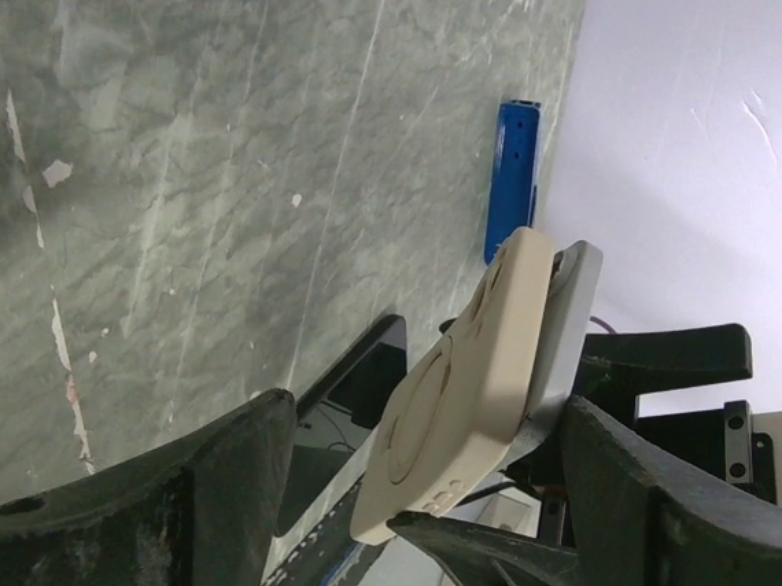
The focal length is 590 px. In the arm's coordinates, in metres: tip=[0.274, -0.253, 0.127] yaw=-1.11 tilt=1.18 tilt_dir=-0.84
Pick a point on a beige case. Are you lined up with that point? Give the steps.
Beige case: pixel (453, 415)
Spot straight below the gripper: (425, 402)
Gap right in the image ≈ 0.012 m
Gap up in the image ≈ -0.012 m
Image right, in the arm's axes = (cos(yaw), sin(yaw)) = (cos(-1.11), sin(-1.11)) = (0.445, -0.896)
Image up, in the arm's axes = (-sin(yaw), cos(yaw)) = (0.896, 0.445)
Move = gap right * image right + gap up * image up = 0.012 * (0.445, -0.896) + (-0.012) * (0.896, 0.445) = (-0.005, -0.016) m
Goal = tip + move = (0.274, -0.253) + (-0.005, -0.016) = (0.269, -0.269) m
Distance to move = sqrt((-0.005)^2 + (-0.016)^2) = 0.017 m
Lined up (within 0.02 m)? 0.017 < 0.02, so yes
